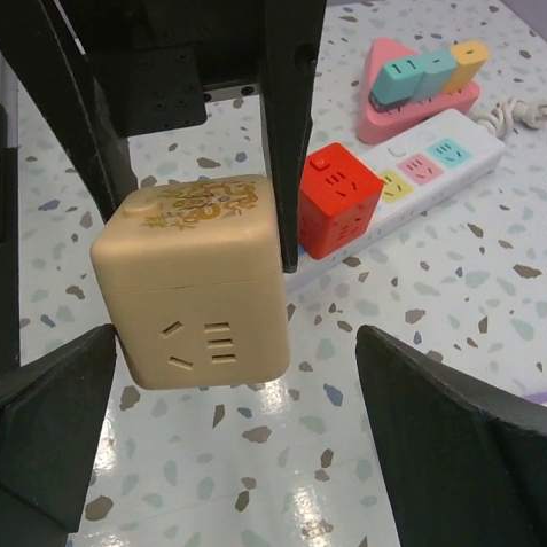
> If the camera were pointing due north, would the white power strip be east or west of the red adapter at (338,189)?
east
> Turning the camera which way, right or left, would fail to move the white power strip toward the centre of the frame?
left
> Which side of the red adapter at (338,189), right or left in the image, would need padding to protect it from a sideways knock against the beige cube adapter at (186,257)?
left
> Would the red adapter at (338,189) need a longer hook than the beige cube adapter at (186,257) to pull it in to the camera?
yes
> Suppose you skip the beige cube adapter at (186,257) except when it is farther from the camera than the white power strip. Do you skip the beige cube adapter at (186,257)?
yes
> After turning this image 90 degrees to the right, is the beige cube adapter at (186,257) in the bottom or top half?
top
